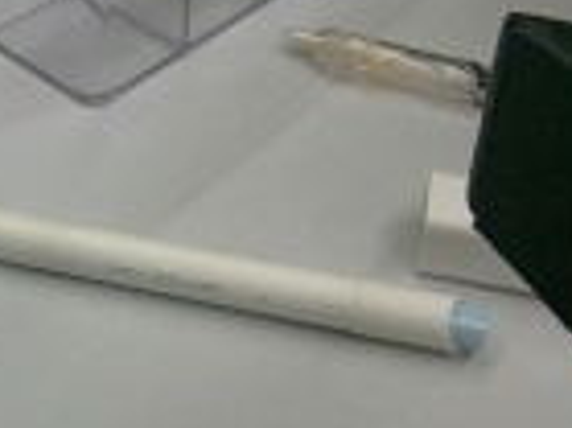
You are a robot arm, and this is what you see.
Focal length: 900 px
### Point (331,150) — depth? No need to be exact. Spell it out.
twenty-seven centimetres

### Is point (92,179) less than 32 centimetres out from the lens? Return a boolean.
true

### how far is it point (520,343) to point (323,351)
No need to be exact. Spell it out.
five centimetres

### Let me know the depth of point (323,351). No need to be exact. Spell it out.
twenty-two centimetres

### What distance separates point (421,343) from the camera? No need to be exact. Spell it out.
twenty-two centimetres

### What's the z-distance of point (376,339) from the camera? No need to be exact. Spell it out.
twenty-three centimetres

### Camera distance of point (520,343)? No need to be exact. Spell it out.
twenty-three centimetres

